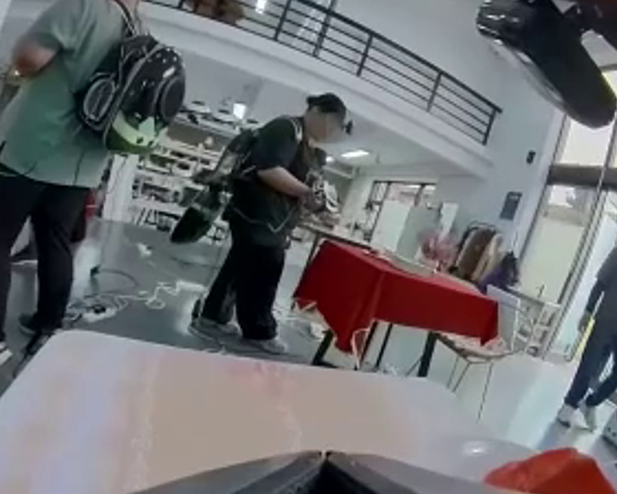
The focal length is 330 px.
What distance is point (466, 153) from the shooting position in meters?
5.100

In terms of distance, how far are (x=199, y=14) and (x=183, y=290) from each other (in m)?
3.811

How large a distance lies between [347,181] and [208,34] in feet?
10.479

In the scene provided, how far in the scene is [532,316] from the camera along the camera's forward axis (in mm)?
3717

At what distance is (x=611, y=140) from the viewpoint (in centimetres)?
349.2

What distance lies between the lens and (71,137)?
3.610 feet

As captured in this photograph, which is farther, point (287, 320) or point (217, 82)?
point (217, 82)

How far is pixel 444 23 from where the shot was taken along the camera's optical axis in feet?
15.537

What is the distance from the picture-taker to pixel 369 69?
15.102ft

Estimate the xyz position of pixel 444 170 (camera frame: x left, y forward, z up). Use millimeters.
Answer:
(-2438, 5748, 1418)

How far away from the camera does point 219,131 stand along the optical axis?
173.96 inches

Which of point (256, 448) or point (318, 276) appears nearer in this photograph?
point (256, 448)

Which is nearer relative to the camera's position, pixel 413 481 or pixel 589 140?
pixel 413 481

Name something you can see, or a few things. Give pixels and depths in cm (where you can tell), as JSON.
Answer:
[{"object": "red-draped table", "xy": [393, 298], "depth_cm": 130.2}, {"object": "watermelon", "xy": [556, 477]}]

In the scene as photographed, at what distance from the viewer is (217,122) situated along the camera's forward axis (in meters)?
4.396

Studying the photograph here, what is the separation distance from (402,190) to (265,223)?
4.646 m

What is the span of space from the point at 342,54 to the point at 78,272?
441.9cm

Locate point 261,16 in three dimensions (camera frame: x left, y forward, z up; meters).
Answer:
(0.674, 4.276, 3.272)
